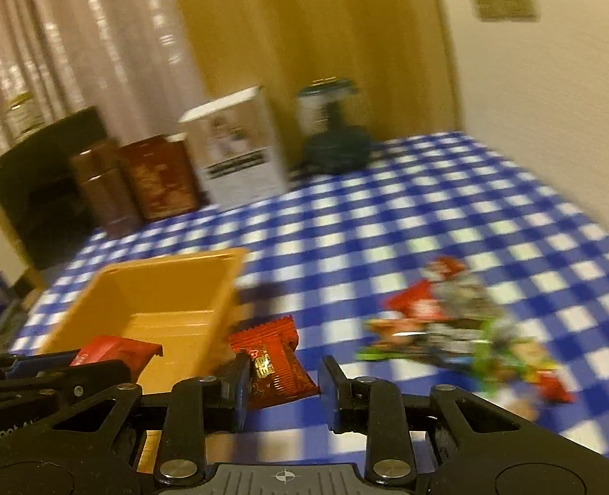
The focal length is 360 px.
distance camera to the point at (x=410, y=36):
0.63 metres.
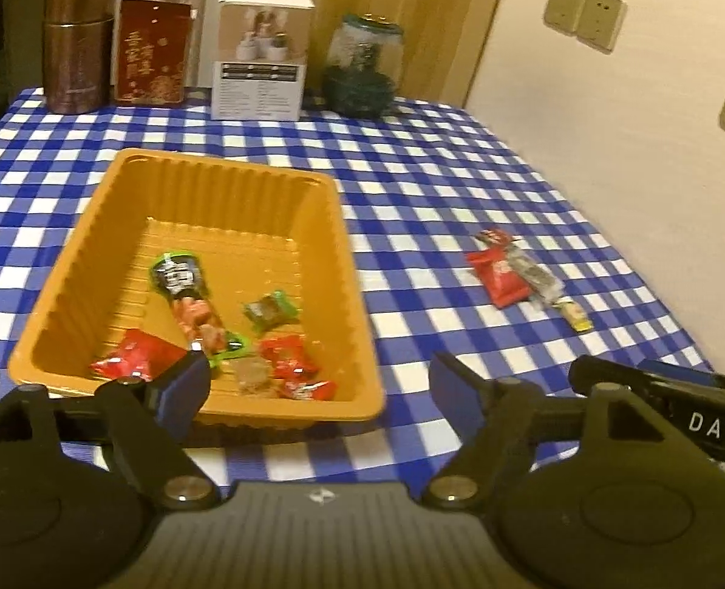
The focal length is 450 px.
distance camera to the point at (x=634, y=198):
0.56 metres.
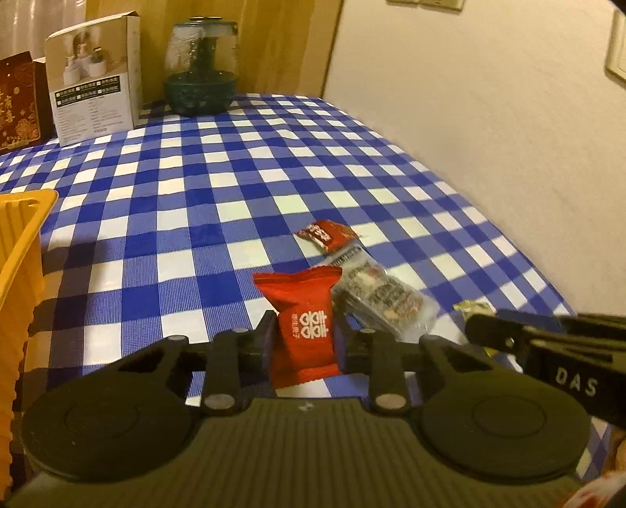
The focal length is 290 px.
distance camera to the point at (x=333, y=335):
0.13 metres.
